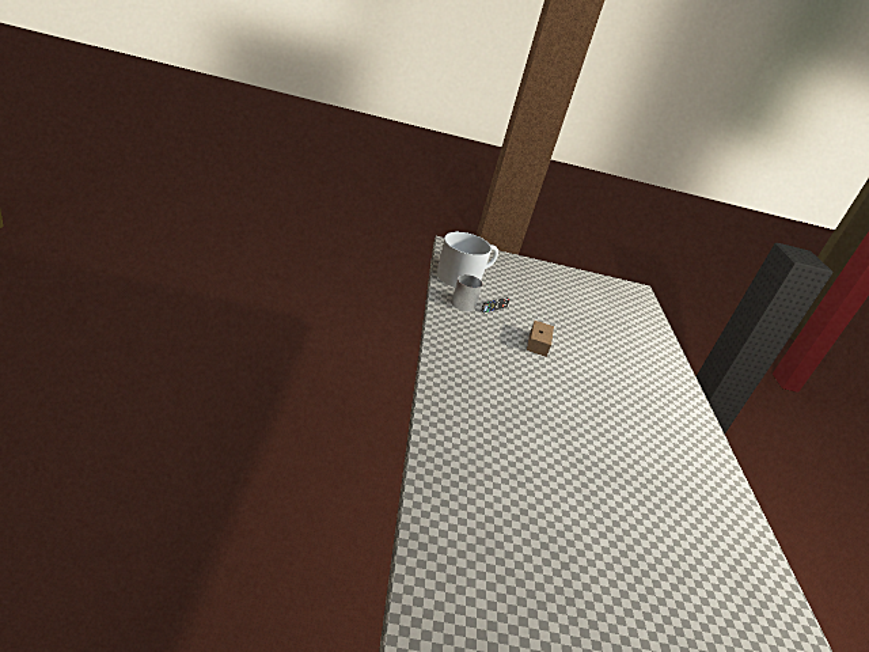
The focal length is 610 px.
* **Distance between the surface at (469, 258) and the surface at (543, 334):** 0.217 metres
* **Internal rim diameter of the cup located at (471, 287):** 0.047 metres
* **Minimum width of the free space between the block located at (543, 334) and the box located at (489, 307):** 0.082 metres
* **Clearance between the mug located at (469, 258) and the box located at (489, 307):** 0.071 metres
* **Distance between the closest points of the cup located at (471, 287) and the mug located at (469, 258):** 0.033 metres
